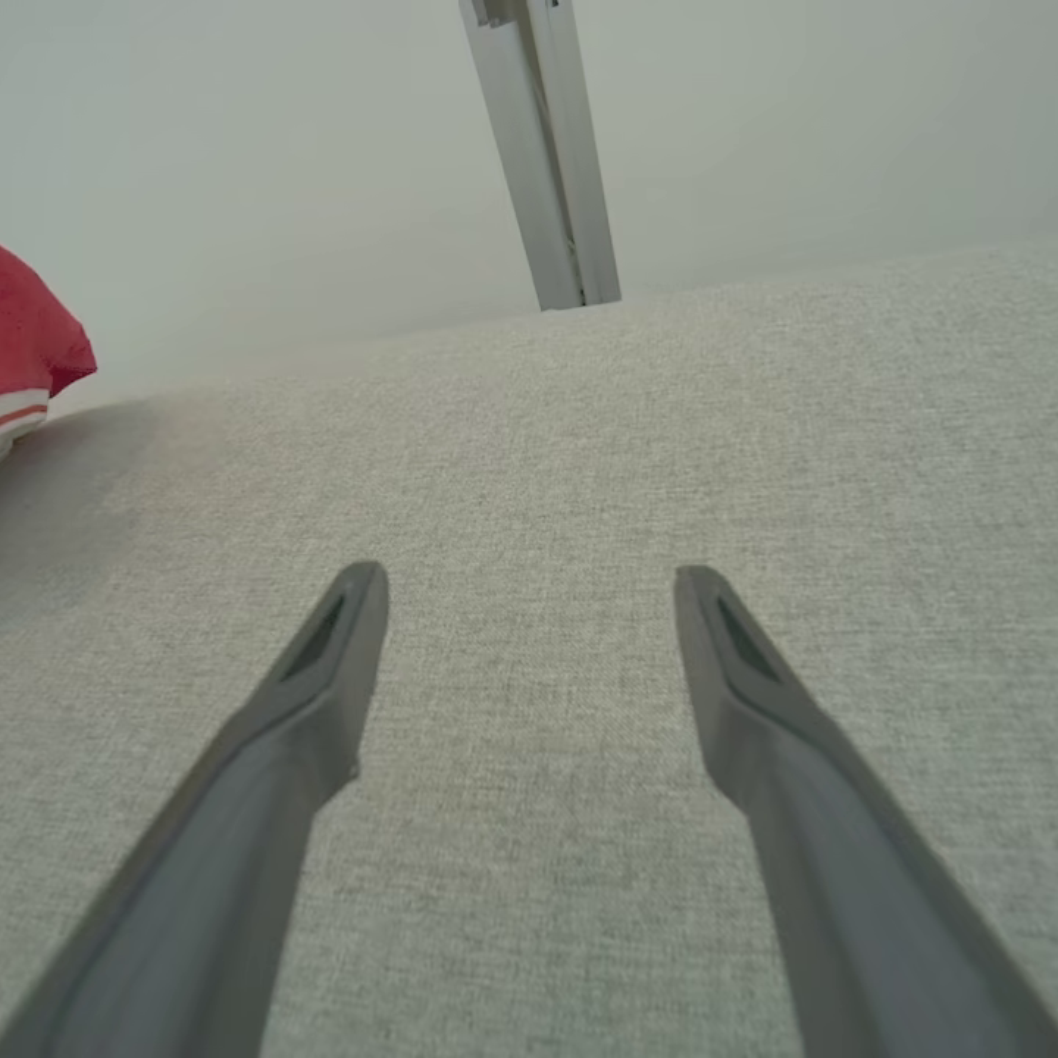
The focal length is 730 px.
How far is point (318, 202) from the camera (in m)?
0.636
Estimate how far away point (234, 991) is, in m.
0.059
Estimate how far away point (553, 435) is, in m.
0.253
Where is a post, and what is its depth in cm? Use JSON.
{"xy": [544, 147], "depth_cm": 58.1}
